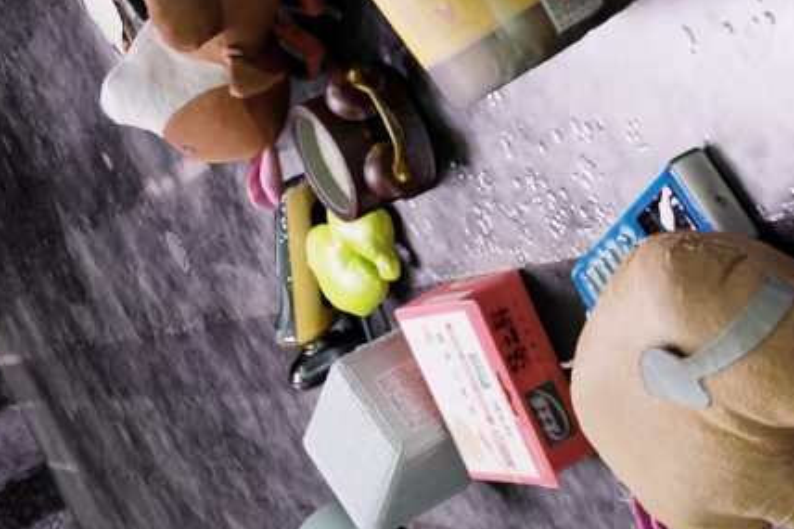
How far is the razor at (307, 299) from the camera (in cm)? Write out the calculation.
Edge pixels: (289, 181), (343, 356)
Actual size parallel to the image plane ≈ 12.7 cm
Size in the image = √((343 - 289)² + (356 - 181)²) = 183 px
Focal length ≈ 1700 px
Distance from the camera = focal length · actual size / size in the image = 1700 · 12.7 / 183 = 118.0 cm
